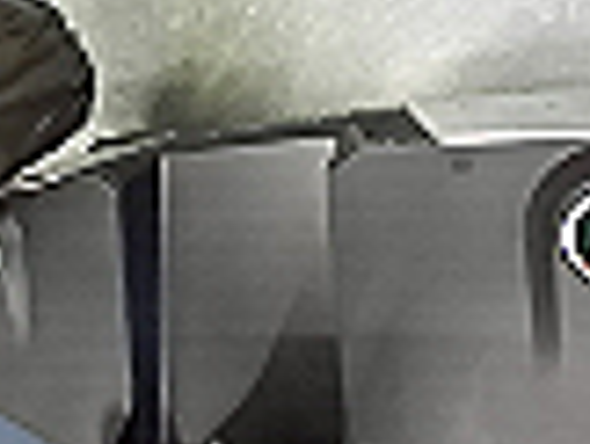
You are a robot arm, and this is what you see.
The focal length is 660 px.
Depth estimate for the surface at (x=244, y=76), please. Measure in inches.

29.3 in.

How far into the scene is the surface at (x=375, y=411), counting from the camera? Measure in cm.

41.2 cm.

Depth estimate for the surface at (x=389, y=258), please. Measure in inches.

15.6 in.

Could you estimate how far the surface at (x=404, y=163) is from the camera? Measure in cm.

38.6 cm.

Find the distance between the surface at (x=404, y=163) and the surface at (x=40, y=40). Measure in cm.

33.9 cm.

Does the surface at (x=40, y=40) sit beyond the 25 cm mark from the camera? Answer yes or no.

Yes.

